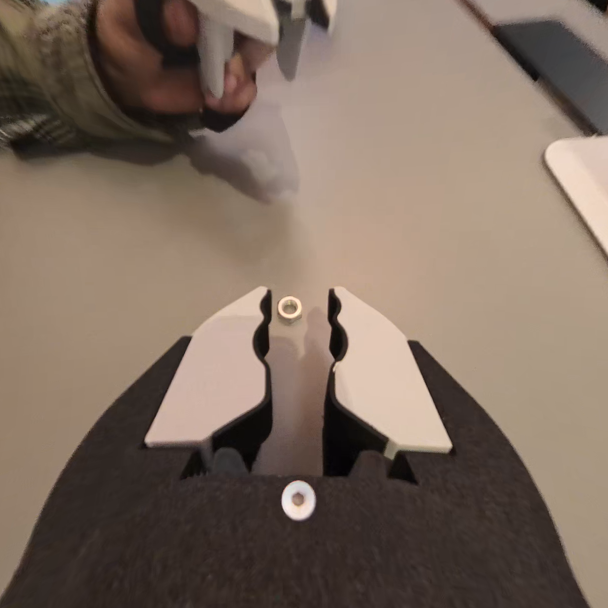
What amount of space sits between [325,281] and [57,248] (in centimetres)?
20.8

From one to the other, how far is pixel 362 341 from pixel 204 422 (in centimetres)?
5.4

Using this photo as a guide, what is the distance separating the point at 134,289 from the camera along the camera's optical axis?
0.198 m

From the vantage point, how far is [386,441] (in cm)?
6.3

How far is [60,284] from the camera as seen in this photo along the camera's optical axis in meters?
0.198

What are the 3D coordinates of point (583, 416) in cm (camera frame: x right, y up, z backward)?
(17.3, -7.0, -17.1)

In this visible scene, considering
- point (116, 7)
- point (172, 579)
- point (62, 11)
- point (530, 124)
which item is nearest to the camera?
point (172, 579)

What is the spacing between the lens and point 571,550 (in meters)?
0.142

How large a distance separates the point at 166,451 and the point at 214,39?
0.173 metres

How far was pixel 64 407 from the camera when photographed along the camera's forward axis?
16.4 cm

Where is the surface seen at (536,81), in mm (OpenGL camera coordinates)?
(272, 261, -332)

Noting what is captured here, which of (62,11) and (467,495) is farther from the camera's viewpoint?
(62,11)

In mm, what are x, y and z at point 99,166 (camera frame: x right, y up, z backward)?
(-184, 124, -249)

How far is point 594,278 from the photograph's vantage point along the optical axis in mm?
213

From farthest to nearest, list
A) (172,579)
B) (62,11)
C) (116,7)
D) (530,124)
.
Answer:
(530,124) > (62,11) > (116,7) > (172,579)

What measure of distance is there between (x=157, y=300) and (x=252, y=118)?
212mm

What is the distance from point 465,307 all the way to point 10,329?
1.038 feet

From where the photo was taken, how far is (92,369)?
17.4 cm

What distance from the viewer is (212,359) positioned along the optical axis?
0.083m

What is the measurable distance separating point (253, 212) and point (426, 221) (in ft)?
0.476

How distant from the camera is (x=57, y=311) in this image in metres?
0.190

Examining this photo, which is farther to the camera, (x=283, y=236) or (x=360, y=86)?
(x=360, y=86)
